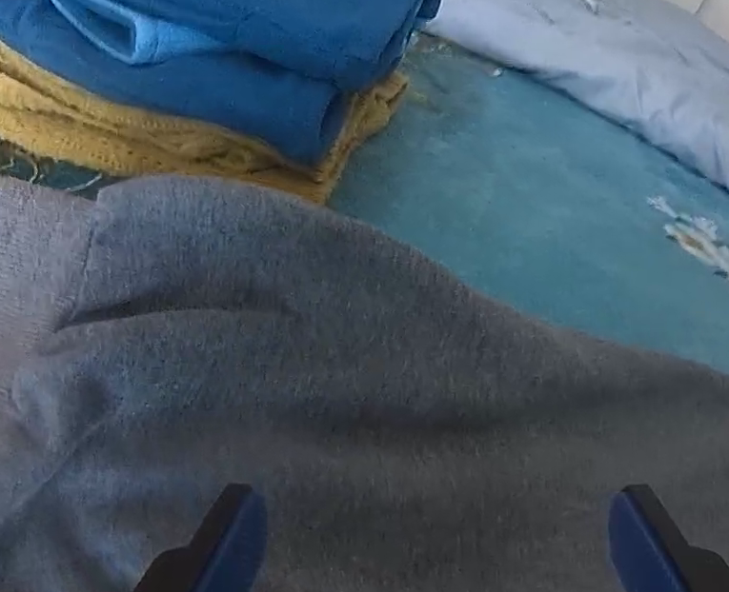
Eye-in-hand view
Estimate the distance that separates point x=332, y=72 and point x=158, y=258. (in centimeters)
13.3

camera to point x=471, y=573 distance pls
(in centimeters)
17.6

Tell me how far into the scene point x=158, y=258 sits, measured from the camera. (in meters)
0.174

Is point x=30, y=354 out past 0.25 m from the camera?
no

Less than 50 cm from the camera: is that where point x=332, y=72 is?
yes

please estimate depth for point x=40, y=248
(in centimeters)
15.8

